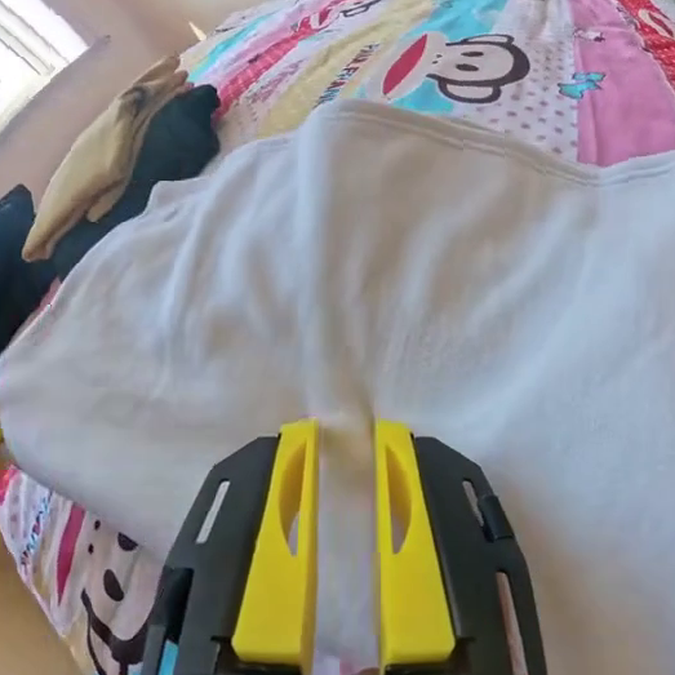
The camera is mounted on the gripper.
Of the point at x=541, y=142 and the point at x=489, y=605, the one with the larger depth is the point at x=541, y=142.
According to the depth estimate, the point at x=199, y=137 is 436mm from the camera.
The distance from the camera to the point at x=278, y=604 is 55mm.
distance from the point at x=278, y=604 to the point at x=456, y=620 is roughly 36mm
